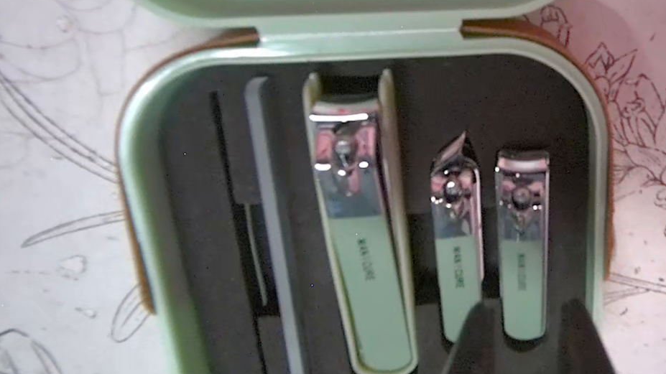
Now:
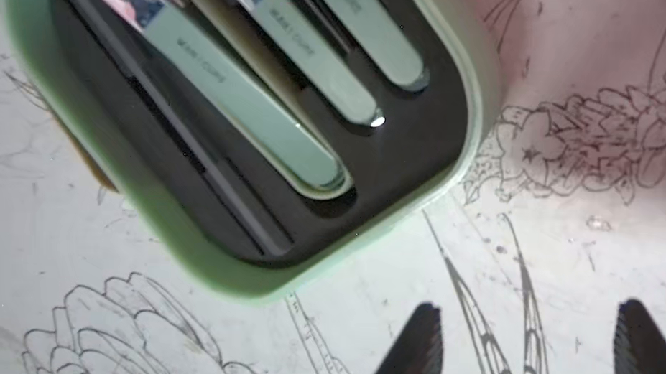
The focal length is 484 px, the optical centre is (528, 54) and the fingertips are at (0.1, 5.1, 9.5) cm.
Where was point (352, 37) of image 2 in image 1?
[498, 292]
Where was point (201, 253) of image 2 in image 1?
out of view
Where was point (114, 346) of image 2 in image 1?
out of view
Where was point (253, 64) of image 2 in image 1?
[402, 272]
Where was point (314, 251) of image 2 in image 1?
out of view
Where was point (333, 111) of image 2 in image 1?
[441, 328]
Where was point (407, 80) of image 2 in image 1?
[519, 336]
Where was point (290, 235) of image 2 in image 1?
out of view
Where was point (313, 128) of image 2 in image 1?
[413, 335]
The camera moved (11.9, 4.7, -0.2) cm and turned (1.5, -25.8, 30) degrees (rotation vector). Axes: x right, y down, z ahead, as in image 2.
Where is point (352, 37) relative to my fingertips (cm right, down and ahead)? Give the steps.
Match in image 1: (498, 292)
Lens distortion: small
Corrected for the turn = (498, 292) rotated by (-1.5, 25.8, -30) degrees = (871, 261)
Parallax in x = 871 - 352 = 519 px
Pixels from centre = 871 - 528 = 343 px
Depth = (focal length * move right - pixels from centre * move ahead) / parallax = (484 * 11.9 - 343 * (-0.2)) / 519 = (5759.6 - (-68.6)) / 519 = 5828.2 / 519 = 11.2 cm
Right of the camera = (x - centre x) * depth / focal length = (352 - 528) * 11.2 / 484 = -4.1 cm
Down from the camera = (y - centre y) * depth / focal length = (37 - 54) * 11.2 / 484 = -0.4 cm
From the fingertips = (right, down, depth) - fingertips = (-4.1, -0.4, 11.2) - (0.1, 5.1, 9.5) = (-4.2, -5.5, 1.7) cm
Between the fingers? no
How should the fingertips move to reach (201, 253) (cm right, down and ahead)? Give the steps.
Match in image 1: out of view, so can't triangulate
Depth by eye ~ 13.4 cm
Right of the camera ~ -9.1 cm
Down from the camera ~ 5.2 cm
From the fingertips = (right, down, depth) - fingertips = (-9.1, 5.2, 13.4) - (0.1, 5.1, 9.5) = (-9.2, 0.1, 3.9) cm
Between the fingers? no
